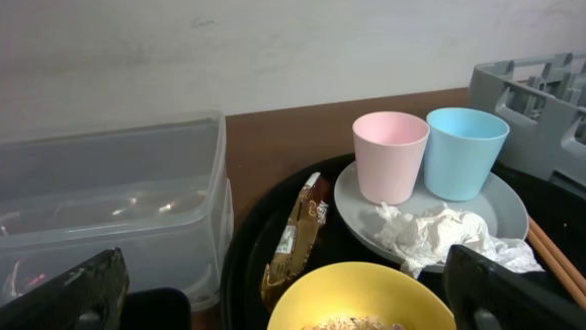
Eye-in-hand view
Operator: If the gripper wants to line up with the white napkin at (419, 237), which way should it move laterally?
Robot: Right
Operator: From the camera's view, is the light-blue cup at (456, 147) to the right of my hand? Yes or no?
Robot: Yes
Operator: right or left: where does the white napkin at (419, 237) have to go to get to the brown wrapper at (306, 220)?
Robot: Left
